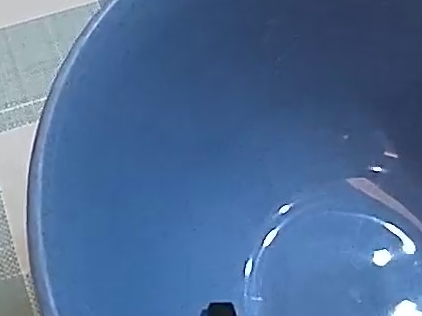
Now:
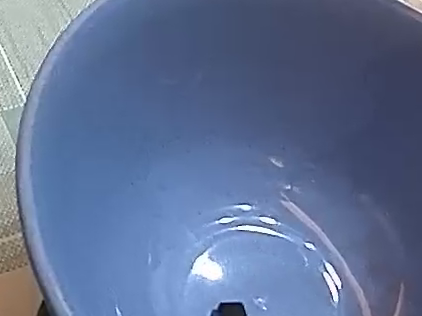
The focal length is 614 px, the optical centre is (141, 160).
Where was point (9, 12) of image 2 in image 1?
out of view
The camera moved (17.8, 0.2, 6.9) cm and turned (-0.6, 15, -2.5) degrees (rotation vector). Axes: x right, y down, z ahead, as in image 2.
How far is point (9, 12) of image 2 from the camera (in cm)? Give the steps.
Match in image 1: out of view, so can't triangulate
Depth ≈ 34.3 cm
